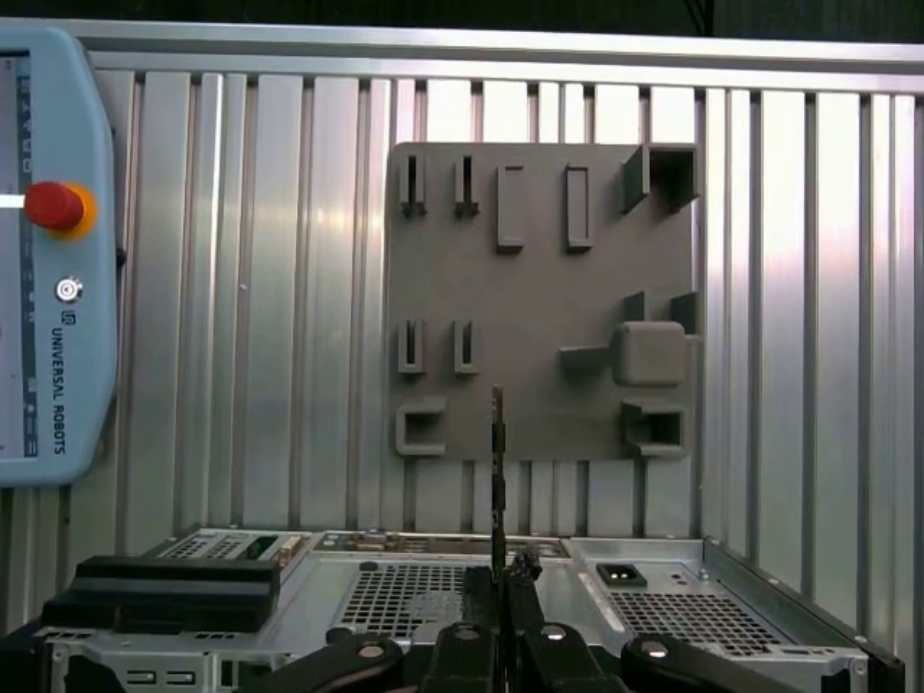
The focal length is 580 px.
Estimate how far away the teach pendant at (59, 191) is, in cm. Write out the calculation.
Actual size ≈ 28.9 cm
Edge pixels: (59, 31), (59, 484)
Size in the image = 484 - 31 = 453 px
Depth = focal length * actual size / size in the image = 580 * 28.9 / 453 = 37.0 cm
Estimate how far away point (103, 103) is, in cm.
36.8
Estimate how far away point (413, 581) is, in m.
0.30
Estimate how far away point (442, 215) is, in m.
0.39
